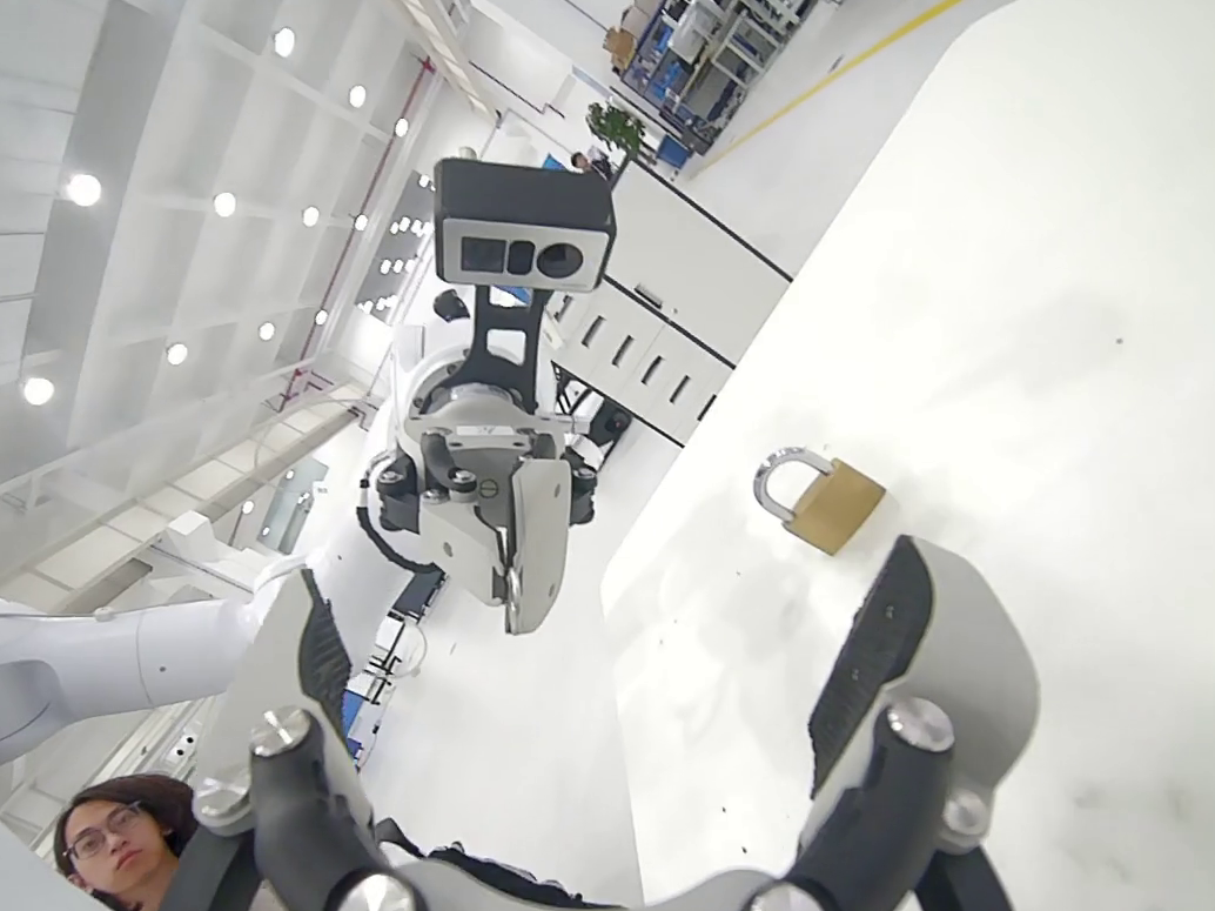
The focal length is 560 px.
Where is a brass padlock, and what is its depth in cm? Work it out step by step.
Position in the image: (826, 502)
Endpoints: (790, 533), (835, 460)
Apparent size = sqrt((835 - 790)^2 + (533 - 460)^2) = 86 px
Physical size: about 4.2 cm
Depth = focal length * physical size / apparent size = 560 * 4.2 / 86 = 27.3 cm
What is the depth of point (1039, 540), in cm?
19.2
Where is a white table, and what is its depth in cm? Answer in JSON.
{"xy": [1048, 300], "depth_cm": 23.4}
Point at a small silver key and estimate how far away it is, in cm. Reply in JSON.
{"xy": [514, 584], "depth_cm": 17.4}
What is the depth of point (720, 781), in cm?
28.9
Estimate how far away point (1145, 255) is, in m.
0.198
